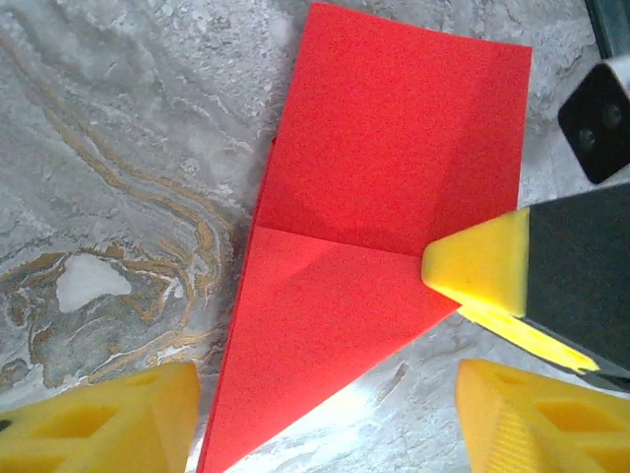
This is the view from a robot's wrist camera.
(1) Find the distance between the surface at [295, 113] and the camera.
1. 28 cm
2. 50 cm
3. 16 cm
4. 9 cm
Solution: 3
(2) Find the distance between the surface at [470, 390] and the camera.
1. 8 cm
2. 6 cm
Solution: 1
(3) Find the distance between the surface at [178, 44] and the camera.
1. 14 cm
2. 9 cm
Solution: 1
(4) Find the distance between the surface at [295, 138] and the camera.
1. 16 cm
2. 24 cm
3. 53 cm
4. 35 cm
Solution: 1
